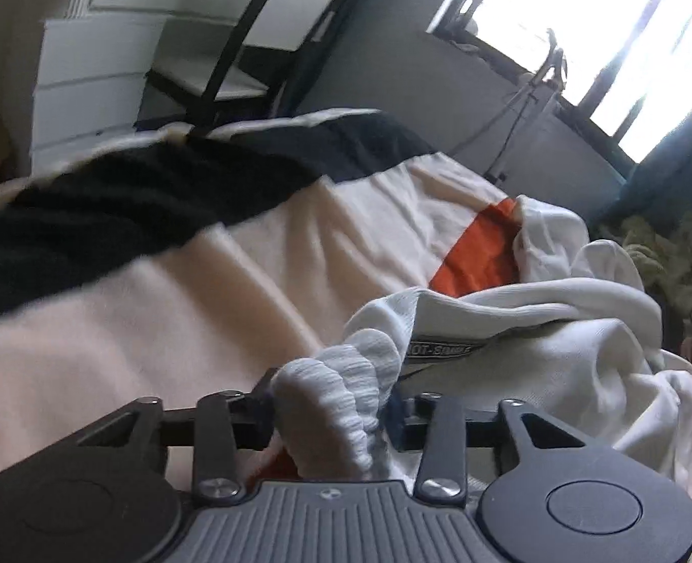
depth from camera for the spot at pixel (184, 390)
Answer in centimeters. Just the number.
14.6

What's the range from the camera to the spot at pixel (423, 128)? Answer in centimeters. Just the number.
153.3

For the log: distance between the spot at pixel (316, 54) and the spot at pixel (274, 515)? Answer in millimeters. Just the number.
1838

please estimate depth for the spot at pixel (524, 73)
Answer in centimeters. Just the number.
129.1

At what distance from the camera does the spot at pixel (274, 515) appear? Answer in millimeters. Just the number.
53

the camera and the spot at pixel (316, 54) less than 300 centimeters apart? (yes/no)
Yes.

